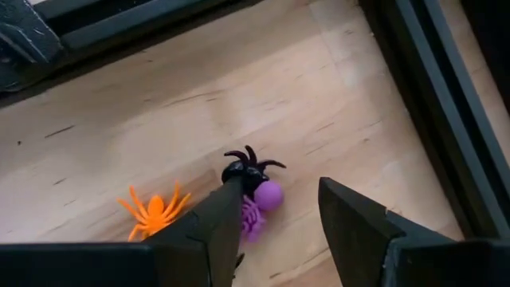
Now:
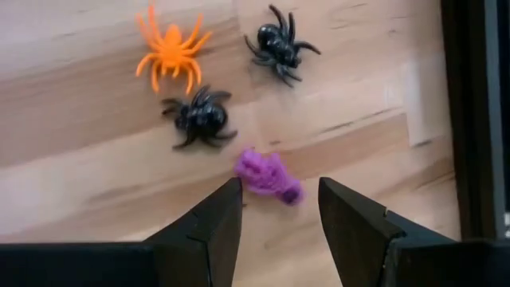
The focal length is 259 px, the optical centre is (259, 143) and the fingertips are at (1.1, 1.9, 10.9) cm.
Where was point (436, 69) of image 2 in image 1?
[418, 162]
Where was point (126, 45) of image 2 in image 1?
[113, 222]
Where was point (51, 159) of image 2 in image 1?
out of view
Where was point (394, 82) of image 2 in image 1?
[380, 185]
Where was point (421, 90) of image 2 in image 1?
[409, 185]
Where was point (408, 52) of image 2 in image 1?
[386, 153]
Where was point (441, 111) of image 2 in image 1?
[436, 199]
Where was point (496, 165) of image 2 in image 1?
out of view
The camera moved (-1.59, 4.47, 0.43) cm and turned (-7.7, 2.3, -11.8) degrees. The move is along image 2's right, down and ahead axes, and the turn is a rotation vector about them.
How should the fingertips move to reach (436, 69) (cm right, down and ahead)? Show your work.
Match in image 1: (418, 162)
Lens distortion: small
Without the rotation = (418, 162) rotated by (7.7, -2.3, 11.8) degrees = (399, 157)
Parallax in y = 157 − 69 = 88 px
Pixels from centre = 157 − 143 = 14 px
Depth = (focal length × move down − pixels from centre × move ahead) / parallax = (259 × 4.47 − 14 × 0.43) / 88 = (1157.73 − 6.02) / 88 = 1151.71 / 88 = 13.1 cm
Right of the camera = (x − centre x) × depth / focal length = (436 − 259) × 13.1 / 259 = 9.0 cm
Down from the camera = (y − centre y) × depth / focal length = (69 − 143) × 13.1 / 259 = -3.7 cm
From the fingertips = (right, down, depth) − fingertips = (9.0, -3.7, 13.1) − (1.1, 1.9, 10.9) = (7.9, -5.6, 2.2) cm
If I closed now, would that point be between the fingertips? no
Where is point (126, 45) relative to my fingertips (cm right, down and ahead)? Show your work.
Match in image 1: (113, 222)
Lens distortion: small
Without the rotation = (113, 222) rotated by (7.7, -2.3, 11.8) degrees = (93, 155)
Parallax in y = 155 − 45 = 110 px
Pixels from centre = 155 − 143 = 12 px
Depth = (focal length × move down − pixels from centre × move ahead) / parallax = (259 × 4.47 − 12 × 0.43) / 110 = (1157.73 − 5.16) / 110 = 1152.57 / 110 = 10.5 cm
Right of the camera = (x − centre x) × depth / focal length = (126 − 259) × 10.5 / 259 = -5.4 cm
Down from the camera = (y − centre y) × depth / focal length = (45 − 143) × 10.5 / 259 = -4.0 cm
From the fingertips = (right, down, depth) − fingertips = (-5.4, -4.0, 10.5) − (1.1, 1.9, 10.9) = (-6.5, -5.9, -0.4) cm
If I closed now, would that point be between the fingertips? no
